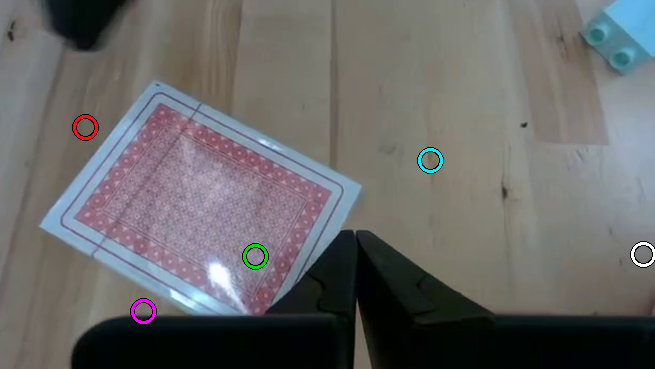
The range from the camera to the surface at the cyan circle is 6.0 inches.
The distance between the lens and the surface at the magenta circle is 5.0 inches.
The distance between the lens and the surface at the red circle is 5.7 inches.
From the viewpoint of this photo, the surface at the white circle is 5.8 inches away.
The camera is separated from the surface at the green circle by 5.3 inches.
